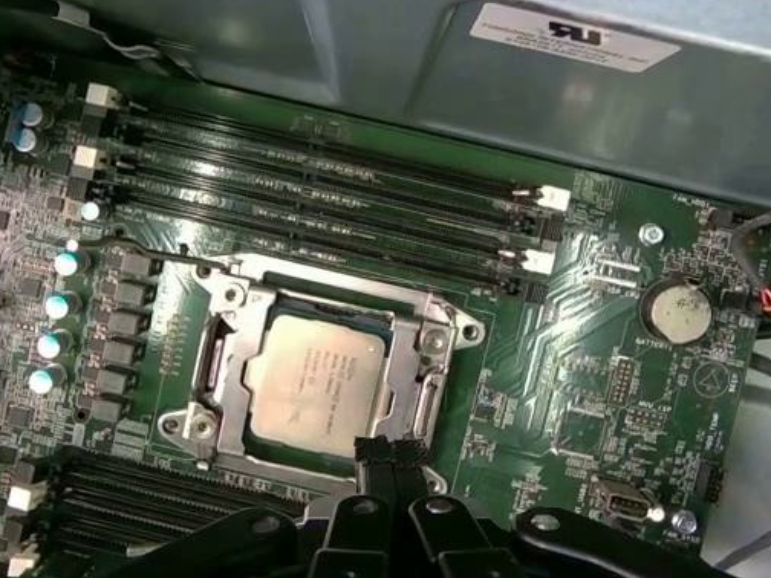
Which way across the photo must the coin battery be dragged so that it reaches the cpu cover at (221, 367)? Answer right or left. Left.
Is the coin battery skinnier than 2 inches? Yep.
